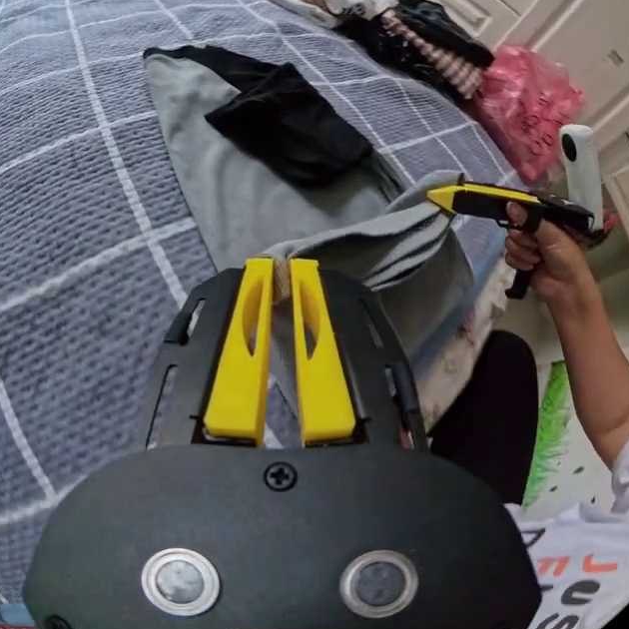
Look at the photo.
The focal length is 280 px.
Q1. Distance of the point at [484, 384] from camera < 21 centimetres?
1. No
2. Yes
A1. 1

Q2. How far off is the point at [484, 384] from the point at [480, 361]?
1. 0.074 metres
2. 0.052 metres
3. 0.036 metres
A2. 3

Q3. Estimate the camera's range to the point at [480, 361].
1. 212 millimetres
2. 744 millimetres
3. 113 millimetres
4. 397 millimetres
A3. 4

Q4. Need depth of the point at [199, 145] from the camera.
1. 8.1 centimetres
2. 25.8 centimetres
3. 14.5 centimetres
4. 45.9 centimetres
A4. 2

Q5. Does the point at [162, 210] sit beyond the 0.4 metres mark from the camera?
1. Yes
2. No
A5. 2

